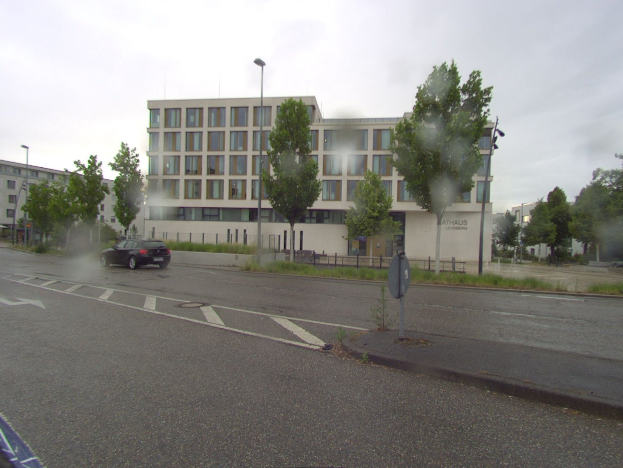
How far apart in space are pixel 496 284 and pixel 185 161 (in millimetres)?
49328

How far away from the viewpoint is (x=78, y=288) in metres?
12.0

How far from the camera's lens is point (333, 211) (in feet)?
176

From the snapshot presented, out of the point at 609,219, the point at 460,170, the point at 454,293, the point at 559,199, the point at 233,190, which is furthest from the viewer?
the point at 559,199

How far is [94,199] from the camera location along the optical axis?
95.9 ft

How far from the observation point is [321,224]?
58750 millimetres

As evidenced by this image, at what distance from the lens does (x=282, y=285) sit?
501 inches

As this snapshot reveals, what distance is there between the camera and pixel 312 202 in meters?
18.4

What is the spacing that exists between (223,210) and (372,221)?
31151 mm

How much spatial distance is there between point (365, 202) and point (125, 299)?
21664mm

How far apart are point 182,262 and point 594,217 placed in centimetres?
3432

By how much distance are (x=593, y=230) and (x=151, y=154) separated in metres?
52.7

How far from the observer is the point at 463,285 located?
12580 mm

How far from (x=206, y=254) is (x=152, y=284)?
763 cm

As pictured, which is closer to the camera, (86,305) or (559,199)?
(86,305)

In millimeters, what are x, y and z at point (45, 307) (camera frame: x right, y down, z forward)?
(-5840, 1574, 8428)

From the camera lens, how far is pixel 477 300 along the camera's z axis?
367 inches

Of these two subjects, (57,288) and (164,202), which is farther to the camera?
(164,202)

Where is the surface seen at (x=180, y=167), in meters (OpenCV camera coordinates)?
(-18.43, -9.12, 54.15)

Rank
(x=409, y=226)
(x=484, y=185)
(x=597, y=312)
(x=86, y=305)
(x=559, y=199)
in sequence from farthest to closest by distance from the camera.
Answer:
(x=559, y=199)
(x=409, y=226)
(x=484, y=185)
(x=86, y=305)
(x=597, y=312)

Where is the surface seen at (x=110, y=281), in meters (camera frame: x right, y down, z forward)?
(-7.20, 1.66, 13.79)

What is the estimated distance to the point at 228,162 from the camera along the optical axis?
2099 inches

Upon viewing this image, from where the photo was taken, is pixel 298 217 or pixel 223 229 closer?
pixel 298 217
